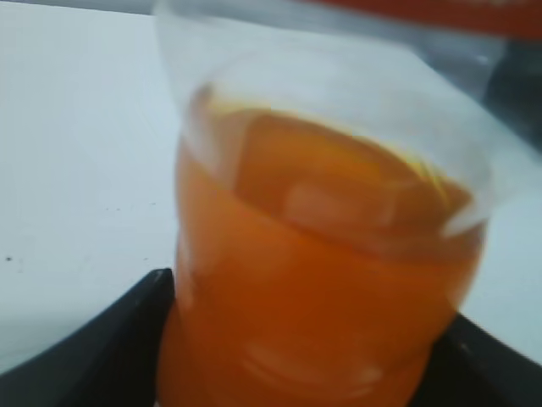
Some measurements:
Of the surface at (166, 353) and the surface at (72, 383), the one nearer the lens is the surface at (72, 383).
Of the surface at (94, 173) and the surface at (461, 369), the one nearer the lens is the surface at (461, 369).
Of the surface at (76, 203) and the surface at (345, 145), the one nearer the lens is the surface at (76, 203).
As far as I can tell, the surface at (283, 196) is 21.5 cm from the camera.
The surface at (72, 383) lies at a distance from the surface at (76, 203) of about 14.0 cm.
From the surface at (94, 173) to the surface at (461, 369) it is 18.9 cm.
